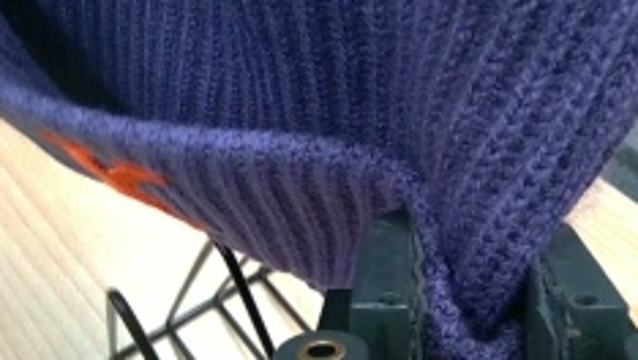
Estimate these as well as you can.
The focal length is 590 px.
**Question:** Looking at this photo, what's the depth of pixel (573, 83) (centimeters)? Use a full sentence.
**Answer:** The estimated depth of pixel (573, 83) from the camera is 6.8 cm.

**Question:** How far into the scene is pixel (233, 309), counting from the camera (centimeters)? Use a full sentence.
**Answer:** In this image, the depth of pixel (233, 309) is roughly 36.3 cm.

**Question:** Could you figure out which of pixel (47, 328) and pixel (74, 192) is farther away? Use a full sentence.
**Answer:** Between pixel (47, 328) and pixel (74, 192), the more distant from the lens is pixel (74, 192).

